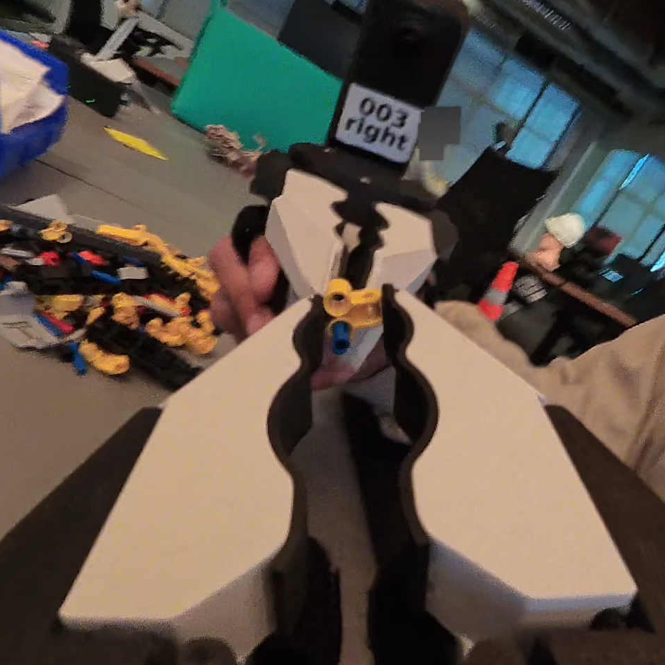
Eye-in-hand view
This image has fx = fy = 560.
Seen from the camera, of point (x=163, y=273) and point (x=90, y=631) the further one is point (x=163, y=273).
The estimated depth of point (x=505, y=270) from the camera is 2.134 meters.
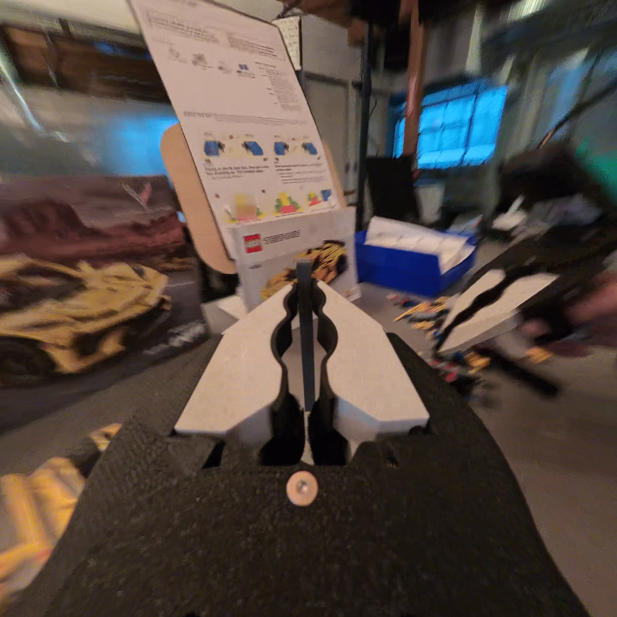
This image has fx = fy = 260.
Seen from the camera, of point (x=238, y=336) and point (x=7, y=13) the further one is point (x=7, y=13).
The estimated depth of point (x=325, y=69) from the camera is 4.088 meters.
